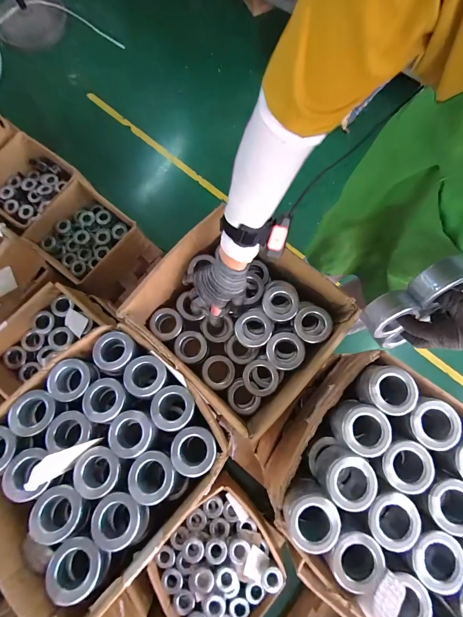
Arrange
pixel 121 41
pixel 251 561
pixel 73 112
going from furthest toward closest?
pixel 121 41
pixel 73 112
pixel 251 561

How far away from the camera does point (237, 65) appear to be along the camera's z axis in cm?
156.4

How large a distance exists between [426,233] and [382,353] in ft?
0.65

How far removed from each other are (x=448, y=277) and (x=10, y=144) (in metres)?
1.50

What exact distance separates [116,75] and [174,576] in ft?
7.28

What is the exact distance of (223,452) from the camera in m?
0.44

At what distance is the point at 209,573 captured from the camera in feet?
2.65

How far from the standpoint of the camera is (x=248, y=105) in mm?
1697

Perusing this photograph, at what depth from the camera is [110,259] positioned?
1027mm

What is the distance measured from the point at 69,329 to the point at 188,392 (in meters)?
0.55

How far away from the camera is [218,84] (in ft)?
5.34

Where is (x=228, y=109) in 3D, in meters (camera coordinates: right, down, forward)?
(-0.017, -1.251, 1.713)

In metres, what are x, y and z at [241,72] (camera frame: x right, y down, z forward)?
(0.061, -1.385, 1.597)

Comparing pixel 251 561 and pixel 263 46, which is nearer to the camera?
pixel 251 561

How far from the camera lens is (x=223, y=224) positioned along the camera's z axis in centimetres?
41.6

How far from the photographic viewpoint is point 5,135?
41.55 inches

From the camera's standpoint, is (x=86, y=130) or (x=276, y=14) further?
(x=276, y=14)

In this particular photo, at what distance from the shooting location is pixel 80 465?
0.42 meters

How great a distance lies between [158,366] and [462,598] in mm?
521

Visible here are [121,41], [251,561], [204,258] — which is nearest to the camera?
[204,258]

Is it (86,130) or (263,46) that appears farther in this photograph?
(263,46)

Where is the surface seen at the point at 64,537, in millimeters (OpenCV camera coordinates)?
(-239, 327, 389)

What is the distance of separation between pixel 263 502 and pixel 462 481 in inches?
36.47
